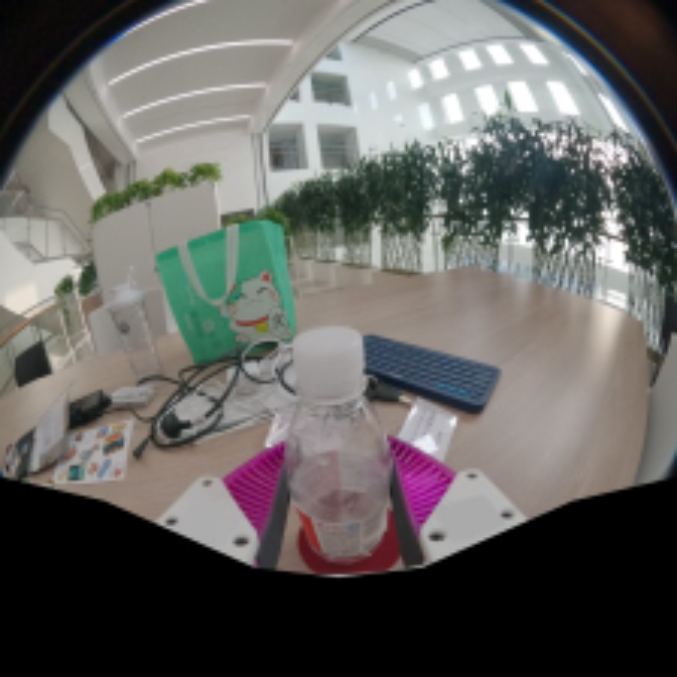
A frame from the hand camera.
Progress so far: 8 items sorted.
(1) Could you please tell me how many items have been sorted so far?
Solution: 8 items
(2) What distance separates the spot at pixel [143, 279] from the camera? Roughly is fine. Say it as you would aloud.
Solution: two hundred six centimetres
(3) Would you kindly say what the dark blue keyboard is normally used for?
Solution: Typing on a computer
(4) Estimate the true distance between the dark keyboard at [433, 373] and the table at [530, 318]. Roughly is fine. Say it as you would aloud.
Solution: forty-two centimetres
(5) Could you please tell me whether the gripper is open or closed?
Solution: Open, around a bottle
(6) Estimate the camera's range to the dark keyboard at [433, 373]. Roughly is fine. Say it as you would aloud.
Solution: thirty-seven centimetres
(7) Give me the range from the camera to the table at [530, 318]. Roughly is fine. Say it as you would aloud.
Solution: fifty-six centimetres
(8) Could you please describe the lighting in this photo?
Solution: Bright, with plenty of daylight
